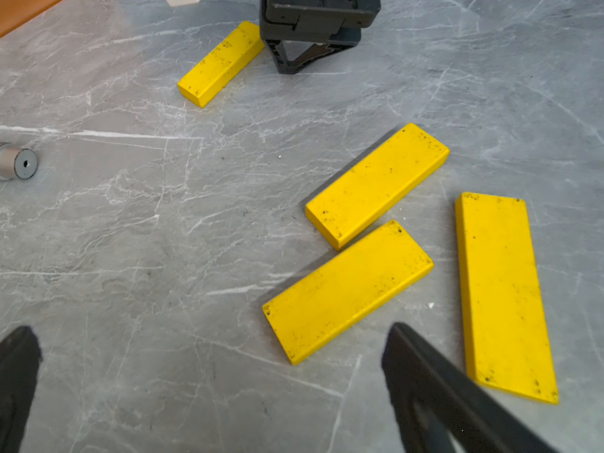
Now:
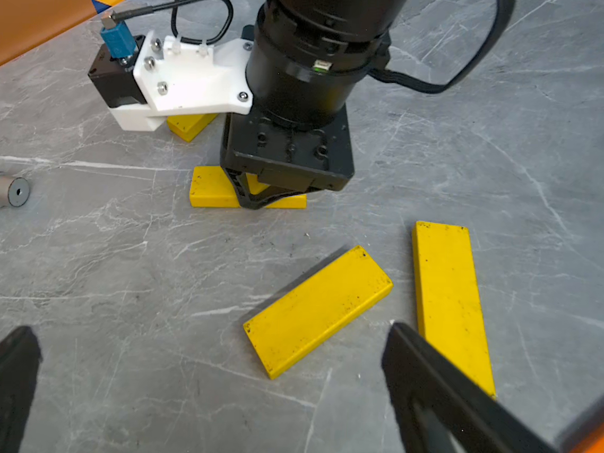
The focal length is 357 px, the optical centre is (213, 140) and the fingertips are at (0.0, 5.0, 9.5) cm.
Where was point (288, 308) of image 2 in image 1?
[313, 289]
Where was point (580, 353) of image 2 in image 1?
out of view
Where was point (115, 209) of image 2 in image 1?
[125, 181]
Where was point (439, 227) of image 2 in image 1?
[490, 198]
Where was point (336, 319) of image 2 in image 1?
[366, 302]
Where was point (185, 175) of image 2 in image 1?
[198, 143]
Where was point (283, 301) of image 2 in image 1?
[306, 281]
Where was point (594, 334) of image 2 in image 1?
out of view
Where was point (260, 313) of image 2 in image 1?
[281, 294]
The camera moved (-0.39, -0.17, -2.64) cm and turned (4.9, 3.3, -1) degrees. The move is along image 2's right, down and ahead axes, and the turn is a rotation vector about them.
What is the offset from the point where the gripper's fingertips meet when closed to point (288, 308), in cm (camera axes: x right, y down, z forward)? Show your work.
Same point in image 1: (313, 289)
Lens distortion: small, but non-square pixels can throw off triangulation
Depth ≈ 21.9 cm
Right of the camera ≈ 4.6 cm
Down from the camera ≈ 9.7 cm
Offset = (right, down, depth) - fingertips = (4.6, 9.7, 21.9) - (0.0, 5.0, 9.5) = (4.6, 4.7, 12.4) cm
Would the fingertips close on that exact spot? no
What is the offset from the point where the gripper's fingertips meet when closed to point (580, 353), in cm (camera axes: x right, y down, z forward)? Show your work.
Same point in image 1: out of view, so can't triangulate
Depth ≈ 19.2 cm
Right of the camera ≈ 19.8 cm
Down from the camera ≈ 10.8 cm
Offset = (right, down, depth) - fingertips = (19.8, 10.8, 19.2) - (0.0, 5.0, 9.5) = (19.8, 5.8, 9.7) cm
Would the fingertips close on that exact spot? no
